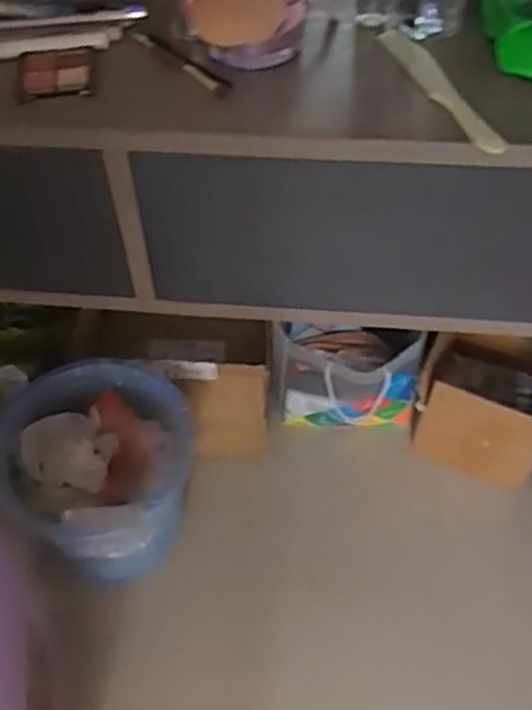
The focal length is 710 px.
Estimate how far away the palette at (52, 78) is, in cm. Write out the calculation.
Edges: (18, 77), (95, 71)
True span ≈ 6.0 cm
Apparent span = √((95 − 18)² + (77 − 71)²) = 77 px
Depth = focal length × true span ÷ apparent span = 710 × 6.0 ÷ 77 = 55.3 cm
